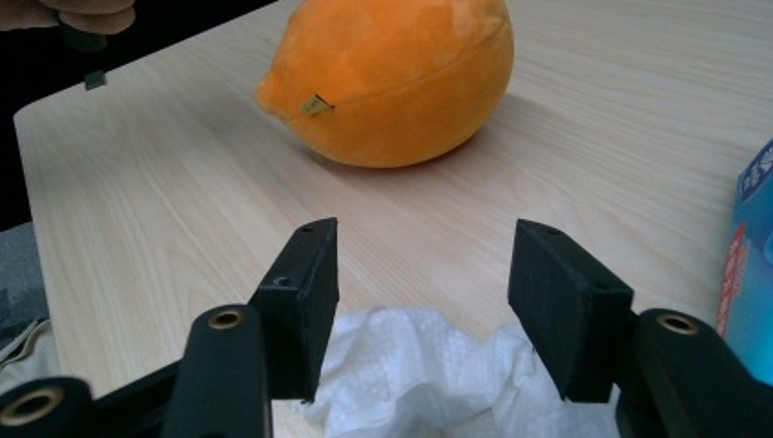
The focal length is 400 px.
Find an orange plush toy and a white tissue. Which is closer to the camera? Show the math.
Orange plush toy: at (385, 81), depth ~ 19.2 cm
White tissue: at (427, 402), depth ~ 13.0 cm
Comparison: 13.0 < 19.2
Closer to the camera: white tissue
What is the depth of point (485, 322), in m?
0.17
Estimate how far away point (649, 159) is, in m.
0.22
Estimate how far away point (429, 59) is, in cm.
18.9
